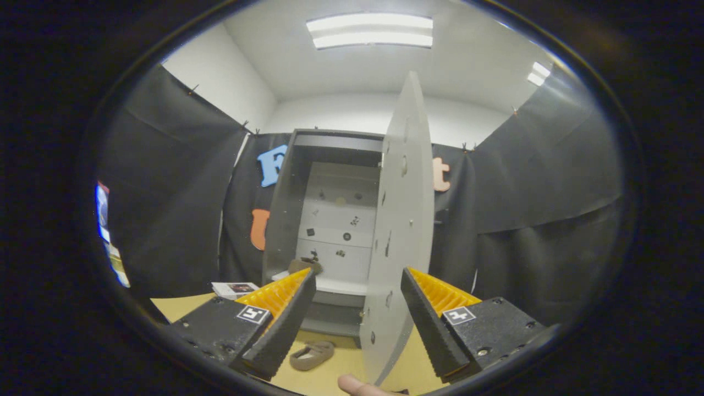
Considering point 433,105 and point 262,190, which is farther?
point 433,105

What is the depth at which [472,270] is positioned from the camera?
954mm

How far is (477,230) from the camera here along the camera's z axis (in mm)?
1017

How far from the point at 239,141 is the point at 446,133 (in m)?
1.69

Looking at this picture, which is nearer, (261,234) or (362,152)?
(362,152)

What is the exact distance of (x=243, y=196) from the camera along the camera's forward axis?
1.01 meters

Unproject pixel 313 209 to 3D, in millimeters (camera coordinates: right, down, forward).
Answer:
(-207, 25, 837)

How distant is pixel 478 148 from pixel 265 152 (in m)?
1.58

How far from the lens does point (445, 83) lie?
1277 millimetres

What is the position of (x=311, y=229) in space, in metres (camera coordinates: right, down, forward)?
(-0.213, 0.130, 0.810)

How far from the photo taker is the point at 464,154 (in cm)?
119.3

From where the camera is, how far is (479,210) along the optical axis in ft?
3.38

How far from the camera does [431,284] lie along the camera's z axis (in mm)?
110

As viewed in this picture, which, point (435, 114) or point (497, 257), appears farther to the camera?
point (435, 114)

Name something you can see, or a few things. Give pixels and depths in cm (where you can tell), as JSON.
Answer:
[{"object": "cabinet door", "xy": [400, 231]}, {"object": "ceiling light", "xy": [369, 31]}, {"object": "small booklet", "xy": [235, 289], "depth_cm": 64.3}, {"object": "pale floor", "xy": [330, 374]}, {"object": "shoe cabinet", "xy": [286, 209], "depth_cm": 63.2}]

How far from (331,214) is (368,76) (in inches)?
66.89

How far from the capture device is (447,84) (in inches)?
50.72

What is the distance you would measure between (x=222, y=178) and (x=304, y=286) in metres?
1.27
